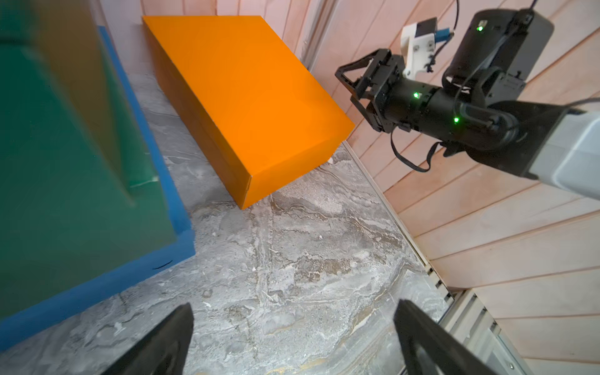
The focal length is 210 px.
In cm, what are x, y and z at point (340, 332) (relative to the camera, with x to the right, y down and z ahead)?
(7.5, 21.7, 34.7)

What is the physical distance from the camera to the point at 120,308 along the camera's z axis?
0.886 feet

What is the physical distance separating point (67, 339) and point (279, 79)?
456mm

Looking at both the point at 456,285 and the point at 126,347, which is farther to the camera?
the point at 456,285

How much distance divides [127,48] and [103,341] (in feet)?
1.57

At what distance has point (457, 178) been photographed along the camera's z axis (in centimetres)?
45.0

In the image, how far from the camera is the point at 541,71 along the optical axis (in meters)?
0.32

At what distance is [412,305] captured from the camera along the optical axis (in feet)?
0.29

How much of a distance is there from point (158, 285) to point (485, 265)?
0.62 meters

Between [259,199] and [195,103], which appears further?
[259,199]

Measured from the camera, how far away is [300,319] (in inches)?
13.23

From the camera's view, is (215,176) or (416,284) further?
(416,284)

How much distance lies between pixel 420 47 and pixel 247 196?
1.087 ft

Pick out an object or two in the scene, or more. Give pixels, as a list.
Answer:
- blue box [182, 240]

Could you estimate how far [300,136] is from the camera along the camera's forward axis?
348 millimetres

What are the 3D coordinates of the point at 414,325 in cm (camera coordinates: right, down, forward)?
(4.7, 5.0, 8.3)

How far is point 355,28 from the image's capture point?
51.8cm

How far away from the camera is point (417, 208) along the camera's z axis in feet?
1.76
